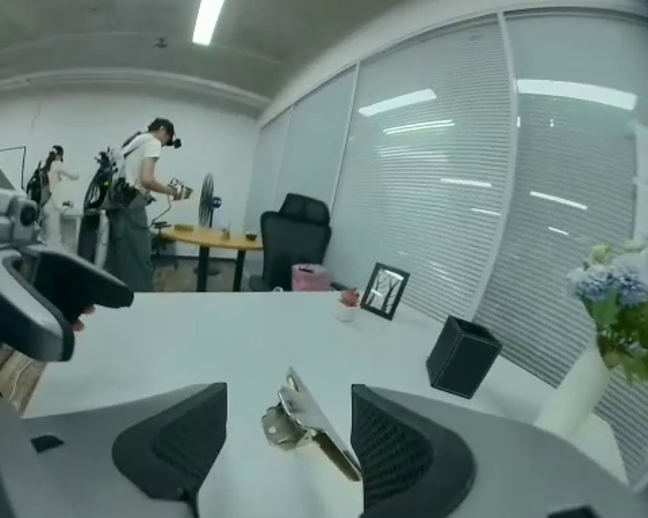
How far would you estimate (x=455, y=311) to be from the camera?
834 millimetres

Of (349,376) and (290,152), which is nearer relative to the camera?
(349,376)

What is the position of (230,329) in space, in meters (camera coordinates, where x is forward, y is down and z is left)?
(0.345, 0.133, 0.175)

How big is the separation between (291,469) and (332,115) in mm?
2084

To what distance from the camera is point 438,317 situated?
0.89 meters

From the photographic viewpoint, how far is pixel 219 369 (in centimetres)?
23.7

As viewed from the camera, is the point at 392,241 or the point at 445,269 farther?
the point at 392,241

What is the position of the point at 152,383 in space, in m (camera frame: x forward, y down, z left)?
(0.169, 0.152, 0.210)

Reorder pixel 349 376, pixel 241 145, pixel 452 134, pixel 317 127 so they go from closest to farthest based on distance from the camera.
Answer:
1. pixel 349 376
2. pixel 452 134
3. pixel 317 127
4. pixel 241 145

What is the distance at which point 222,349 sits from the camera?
0.28m

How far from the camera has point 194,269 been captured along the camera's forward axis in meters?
2.67

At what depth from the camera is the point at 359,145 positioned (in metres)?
1.38

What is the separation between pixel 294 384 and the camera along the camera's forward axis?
9.77 inches

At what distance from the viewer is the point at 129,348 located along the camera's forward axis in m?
0.20

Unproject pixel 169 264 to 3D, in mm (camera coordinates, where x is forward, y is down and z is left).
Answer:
(2613, 23, 2356)

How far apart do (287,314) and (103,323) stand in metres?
0.39

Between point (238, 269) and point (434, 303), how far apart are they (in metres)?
1.65

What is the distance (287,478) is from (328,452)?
0.179 feet

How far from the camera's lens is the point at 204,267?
1625 mm

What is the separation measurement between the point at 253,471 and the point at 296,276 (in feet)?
3.94

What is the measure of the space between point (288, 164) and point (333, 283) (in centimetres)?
149.8

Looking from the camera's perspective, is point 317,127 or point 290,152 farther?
point 290,152

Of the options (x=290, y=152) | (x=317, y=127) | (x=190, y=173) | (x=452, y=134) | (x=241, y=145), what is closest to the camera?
(x=452, y=134)
